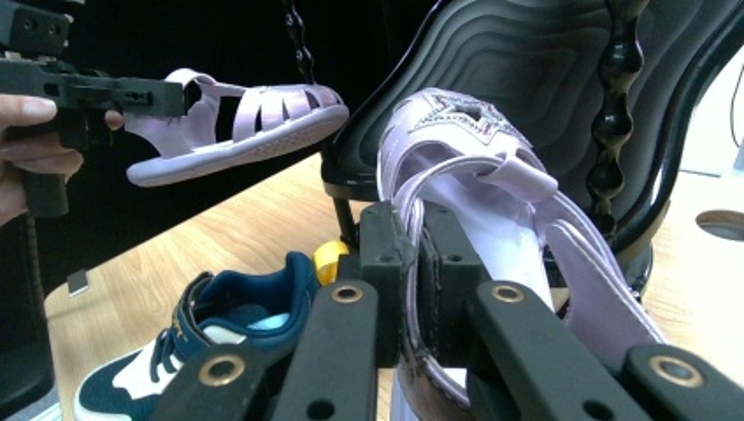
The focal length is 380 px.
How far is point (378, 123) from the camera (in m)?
0.383
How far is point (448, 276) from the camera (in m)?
0.077
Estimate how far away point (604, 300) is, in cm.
11.5
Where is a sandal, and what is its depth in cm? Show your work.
Location: (290, 116)
Endpoints: (139, 135), (328, 88)
Span in the image = √((328 − 139)² + (135 − 88)²) = 195 px
Real span ≈ 14.8 cm
Distance = focal length × real span / span in the image = 380 × 14.8 / 195 = 28.8 cm
